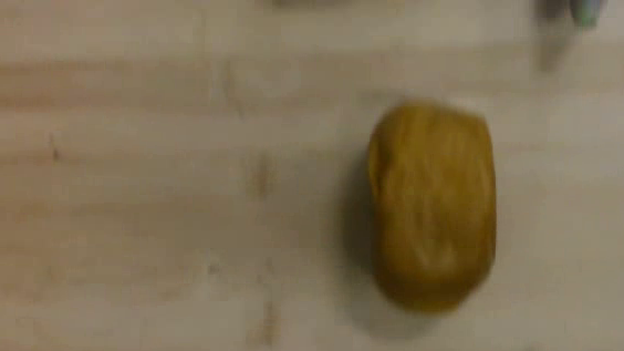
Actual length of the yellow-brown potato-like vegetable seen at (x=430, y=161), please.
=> The true length of the yellow-brown potato-like vegetable seen at (x=430, y=161), not its pixel size, is 9.1 cm.
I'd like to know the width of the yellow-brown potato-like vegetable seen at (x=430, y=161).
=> The yellow-brown potato-like vegetable seen at (x=430, y=161) is roughly 5.0 cm across.
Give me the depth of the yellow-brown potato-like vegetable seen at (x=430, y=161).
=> The image puts the yellow-brown potato-like vegetable seen at (x=430, y=161) at a depth of 28.1 cm.
